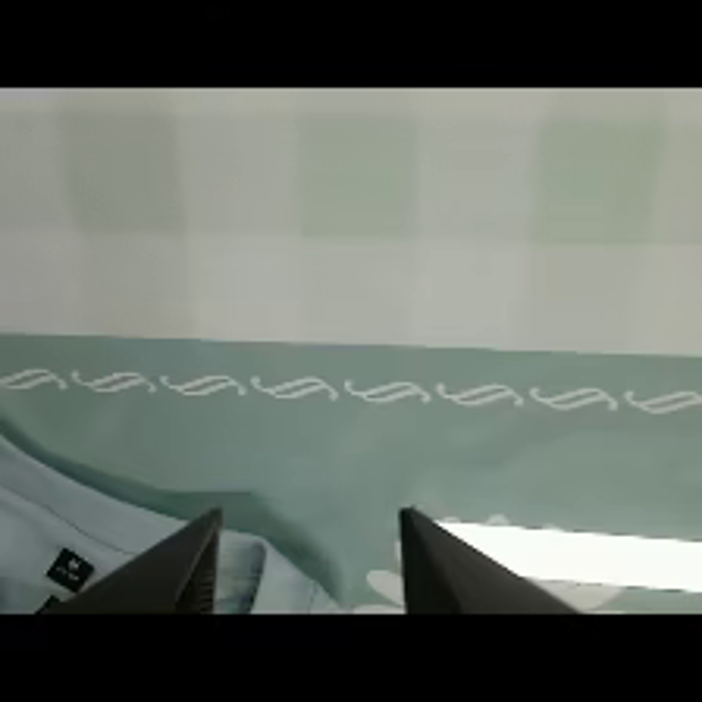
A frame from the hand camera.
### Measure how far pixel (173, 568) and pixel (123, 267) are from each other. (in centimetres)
14.0

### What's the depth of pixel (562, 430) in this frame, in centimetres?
27.6

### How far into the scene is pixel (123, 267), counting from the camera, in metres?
0.259

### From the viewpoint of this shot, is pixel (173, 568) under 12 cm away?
No.

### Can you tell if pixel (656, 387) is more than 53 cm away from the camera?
No.

